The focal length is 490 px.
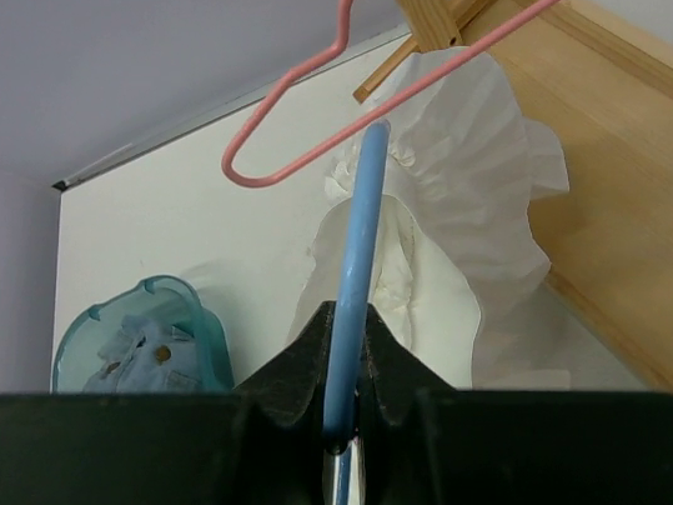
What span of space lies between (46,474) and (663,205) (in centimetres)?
54.0

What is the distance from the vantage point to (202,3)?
1.997 feet

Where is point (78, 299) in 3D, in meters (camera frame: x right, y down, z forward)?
(-0.416, 0.075, 0.797)

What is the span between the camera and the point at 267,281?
64.2 centimetres

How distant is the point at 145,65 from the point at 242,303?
364mm

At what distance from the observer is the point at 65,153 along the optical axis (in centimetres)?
85.6

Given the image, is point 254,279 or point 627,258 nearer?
point 627,258

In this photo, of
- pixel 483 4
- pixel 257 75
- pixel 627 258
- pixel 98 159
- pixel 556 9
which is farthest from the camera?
pixel 98 159

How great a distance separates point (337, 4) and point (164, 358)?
1.625 ft

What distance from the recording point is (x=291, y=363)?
95 mm

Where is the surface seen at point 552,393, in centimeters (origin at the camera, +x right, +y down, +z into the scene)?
(1.5, 1.0, 3.3)

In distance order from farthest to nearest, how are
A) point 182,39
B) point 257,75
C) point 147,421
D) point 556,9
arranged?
point 257,75
point 182,39
point 556,9
point 147,421

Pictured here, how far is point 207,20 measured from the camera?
63.5 cm

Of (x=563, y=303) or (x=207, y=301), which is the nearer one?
(x=563, y=303)

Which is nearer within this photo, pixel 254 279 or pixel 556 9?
pixel 556 9

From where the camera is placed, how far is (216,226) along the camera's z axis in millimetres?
708

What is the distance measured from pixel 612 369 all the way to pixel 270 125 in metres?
0.531

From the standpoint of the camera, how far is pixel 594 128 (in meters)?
0.501

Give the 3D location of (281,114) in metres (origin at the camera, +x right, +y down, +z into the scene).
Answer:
(-0.079, -0.201, 0.713)

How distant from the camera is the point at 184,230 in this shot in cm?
73.4

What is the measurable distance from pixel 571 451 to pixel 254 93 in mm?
782

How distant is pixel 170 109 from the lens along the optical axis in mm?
789

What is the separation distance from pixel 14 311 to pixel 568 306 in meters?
0.832
